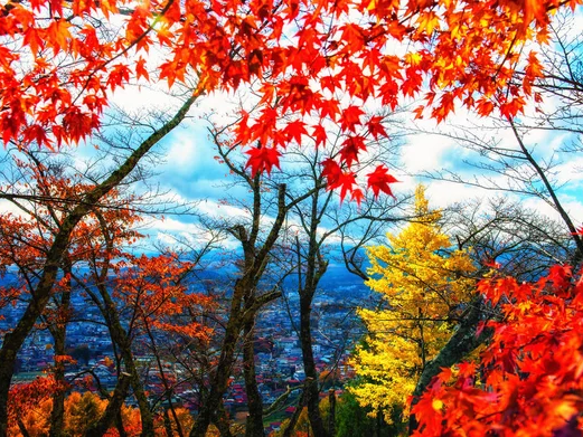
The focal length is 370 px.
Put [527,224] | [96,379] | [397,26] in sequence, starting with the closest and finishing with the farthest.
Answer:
[397,26] → [527,224] → [96,379]

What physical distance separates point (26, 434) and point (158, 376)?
4.52 m

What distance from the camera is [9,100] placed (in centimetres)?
309

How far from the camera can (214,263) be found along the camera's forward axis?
481 inches

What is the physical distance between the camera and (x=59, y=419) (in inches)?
432

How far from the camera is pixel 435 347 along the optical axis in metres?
14.5

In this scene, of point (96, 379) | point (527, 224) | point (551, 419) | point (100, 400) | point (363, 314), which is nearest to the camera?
point (551, 419)

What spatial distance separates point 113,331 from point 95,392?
1413 centimetres

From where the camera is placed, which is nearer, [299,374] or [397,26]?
[397,26]

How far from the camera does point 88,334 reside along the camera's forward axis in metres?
21.9

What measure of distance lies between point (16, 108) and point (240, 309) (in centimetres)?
462

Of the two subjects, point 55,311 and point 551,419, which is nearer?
point 551,419

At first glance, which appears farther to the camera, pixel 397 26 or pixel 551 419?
pixel 397 26

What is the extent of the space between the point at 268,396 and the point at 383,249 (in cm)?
1858

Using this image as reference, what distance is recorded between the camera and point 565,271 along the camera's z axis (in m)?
2.81

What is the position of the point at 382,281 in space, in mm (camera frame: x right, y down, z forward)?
(3705, 2558, 14862)

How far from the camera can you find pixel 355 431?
839 inches

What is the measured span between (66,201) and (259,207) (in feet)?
20.0

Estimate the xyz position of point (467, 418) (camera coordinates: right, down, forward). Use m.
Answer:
(0.78, 0.88, 1.60)

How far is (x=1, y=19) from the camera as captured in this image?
3.17 metres

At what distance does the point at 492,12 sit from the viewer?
10.2ft

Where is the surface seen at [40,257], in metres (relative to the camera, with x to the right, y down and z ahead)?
(-6.00, 0.94, 9.01)

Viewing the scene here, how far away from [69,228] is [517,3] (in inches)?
225
